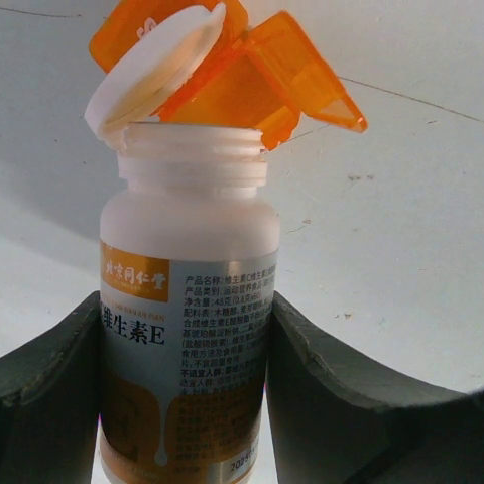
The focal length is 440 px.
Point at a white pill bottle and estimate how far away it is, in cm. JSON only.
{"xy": [190, 229], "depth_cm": 9.9}
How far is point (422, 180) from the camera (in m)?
0.141
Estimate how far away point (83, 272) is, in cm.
23.1
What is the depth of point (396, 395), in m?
0.060
